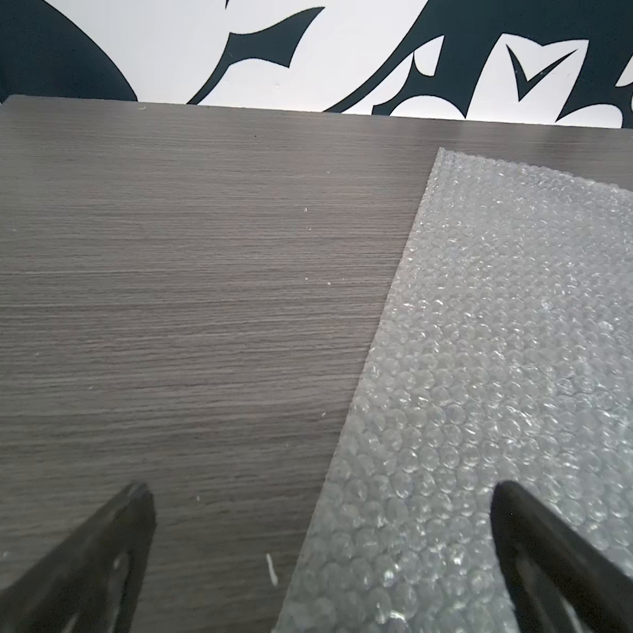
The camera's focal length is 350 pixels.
range to the bubble wrap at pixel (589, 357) from gripper tips: 19.7 cm
